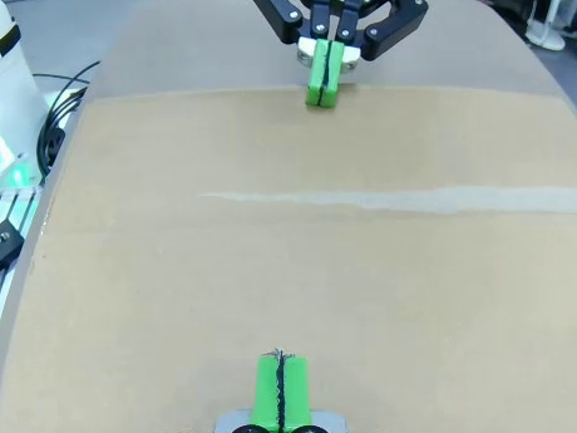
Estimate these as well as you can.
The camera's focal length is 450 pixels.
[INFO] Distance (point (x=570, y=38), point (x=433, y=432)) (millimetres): 3551
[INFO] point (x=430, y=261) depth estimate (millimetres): 194
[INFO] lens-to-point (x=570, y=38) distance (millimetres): 2705
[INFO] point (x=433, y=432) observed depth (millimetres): 141
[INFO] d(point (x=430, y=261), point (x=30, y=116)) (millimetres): 609
